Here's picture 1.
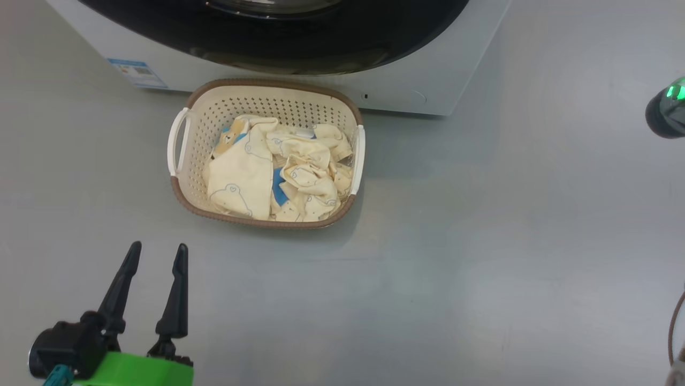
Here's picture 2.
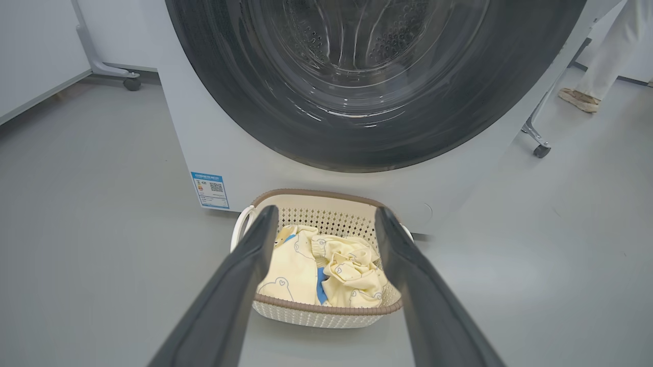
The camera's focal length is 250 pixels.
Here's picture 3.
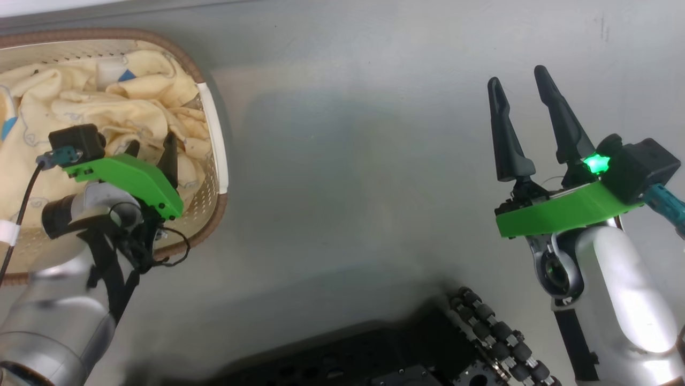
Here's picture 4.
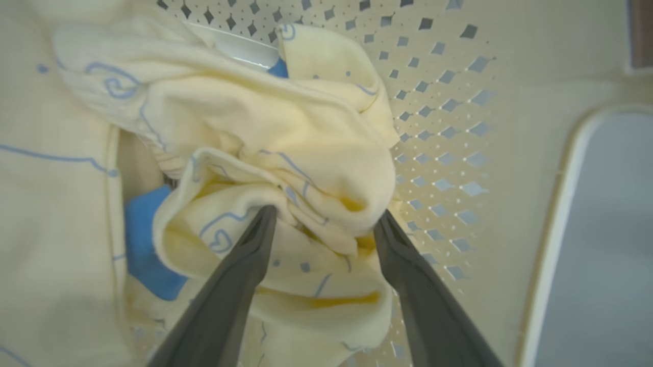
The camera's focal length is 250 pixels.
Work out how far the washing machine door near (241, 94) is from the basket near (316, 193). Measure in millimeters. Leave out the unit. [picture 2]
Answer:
242
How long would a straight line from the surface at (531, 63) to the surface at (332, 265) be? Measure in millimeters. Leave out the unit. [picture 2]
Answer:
434
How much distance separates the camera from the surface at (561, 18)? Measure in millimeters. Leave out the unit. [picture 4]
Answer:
72
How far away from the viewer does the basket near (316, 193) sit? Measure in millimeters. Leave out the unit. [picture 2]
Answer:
522
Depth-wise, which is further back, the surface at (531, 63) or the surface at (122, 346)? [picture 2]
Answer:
surface at (122, 346)
